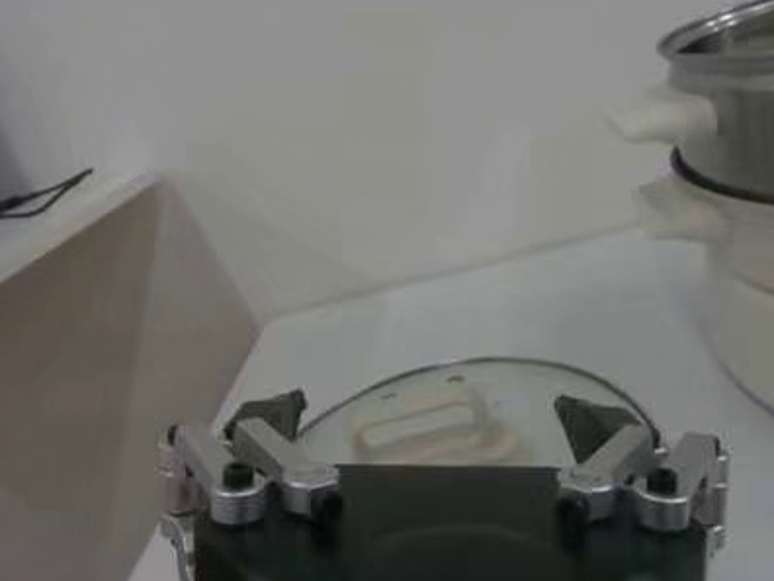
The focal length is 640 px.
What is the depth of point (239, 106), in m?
0.678
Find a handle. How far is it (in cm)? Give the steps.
Pixel: (663, 116)
Endpoints: (606, 114), (716, 114)
Size in pixels = 716 - 606 = 110 px
Real size: about 6.1 cm
Distance = focal length * real size / size in pixels = 640 * 6.1 / 110 = 35.5 cm
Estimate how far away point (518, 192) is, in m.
0.685
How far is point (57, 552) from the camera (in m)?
0.922
